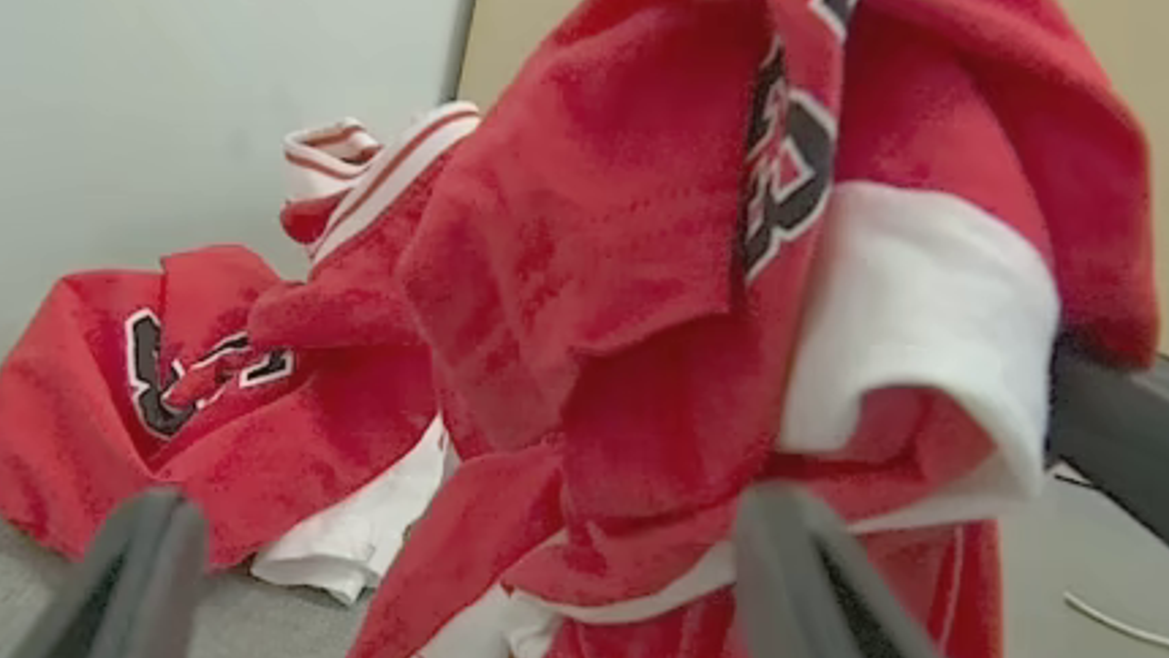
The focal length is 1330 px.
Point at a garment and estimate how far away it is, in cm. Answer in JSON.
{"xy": [789, 199], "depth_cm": 17.1}
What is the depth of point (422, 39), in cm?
159.3
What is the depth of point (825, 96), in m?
0.167
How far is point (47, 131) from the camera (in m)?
0.976
